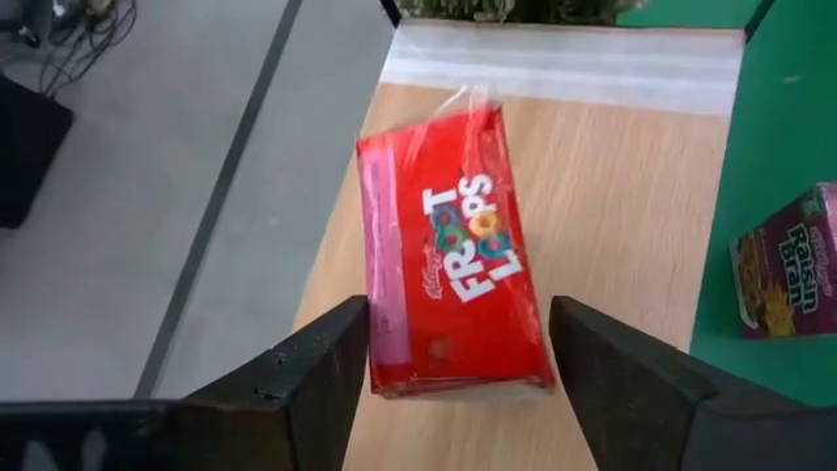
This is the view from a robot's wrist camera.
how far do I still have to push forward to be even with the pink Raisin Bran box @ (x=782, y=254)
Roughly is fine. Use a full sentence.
Looking down the gripper's axis, the fingertips are behind the pink Raisin Bran box @ (x=782, y=254) by 13 cm.
